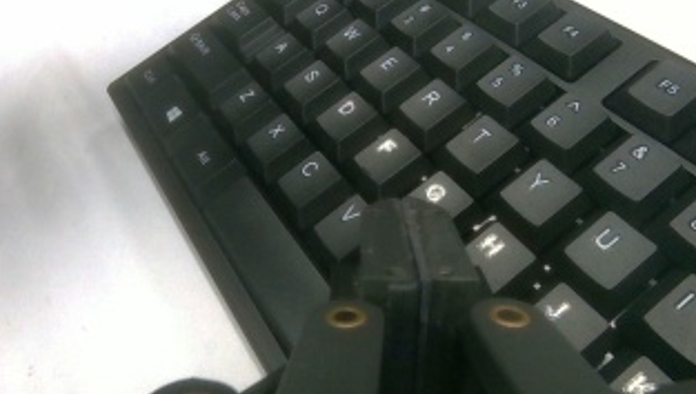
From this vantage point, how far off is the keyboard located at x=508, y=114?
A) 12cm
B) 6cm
A)
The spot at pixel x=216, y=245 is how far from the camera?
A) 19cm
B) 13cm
B)
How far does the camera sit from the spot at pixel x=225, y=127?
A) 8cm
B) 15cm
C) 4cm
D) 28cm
B)
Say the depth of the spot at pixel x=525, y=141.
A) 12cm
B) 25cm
A)
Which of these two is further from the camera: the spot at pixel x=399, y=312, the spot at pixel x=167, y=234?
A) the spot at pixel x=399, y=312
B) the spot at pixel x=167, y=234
B)
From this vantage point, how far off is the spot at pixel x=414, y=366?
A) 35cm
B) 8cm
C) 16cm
B)
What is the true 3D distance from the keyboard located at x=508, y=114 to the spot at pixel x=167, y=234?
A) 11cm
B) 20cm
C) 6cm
A)
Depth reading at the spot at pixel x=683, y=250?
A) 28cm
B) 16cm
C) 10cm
C)
